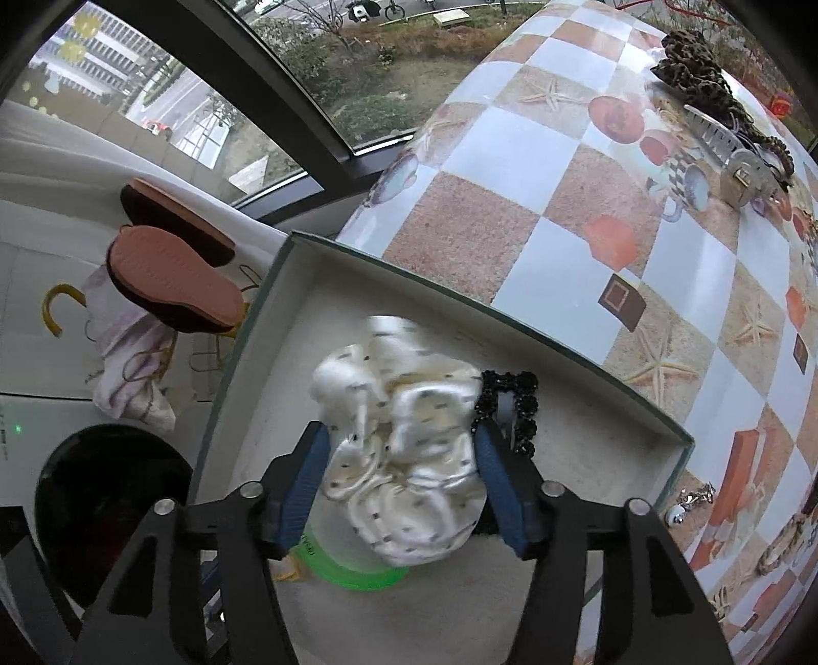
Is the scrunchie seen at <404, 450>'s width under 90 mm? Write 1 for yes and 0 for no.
1

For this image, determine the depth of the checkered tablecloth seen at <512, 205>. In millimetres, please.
Somewhere near 149 mm.

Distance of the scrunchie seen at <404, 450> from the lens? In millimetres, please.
Somewhere near 109 mm.

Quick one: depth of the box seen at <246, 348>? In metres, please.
The depth is 0.154 m.

